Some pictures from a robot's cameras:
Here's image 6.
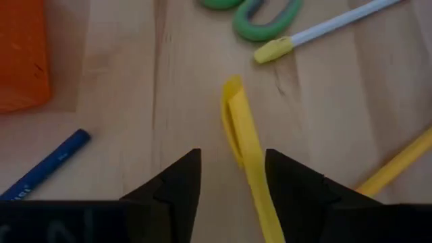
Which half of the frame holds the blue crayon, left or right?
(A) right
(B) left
B
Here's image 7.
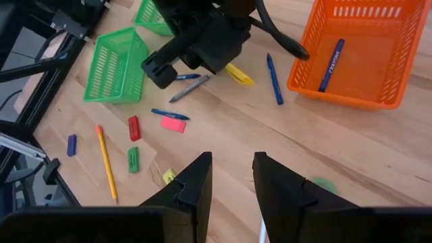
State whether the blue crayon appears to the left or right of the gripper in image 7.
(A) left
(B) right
B
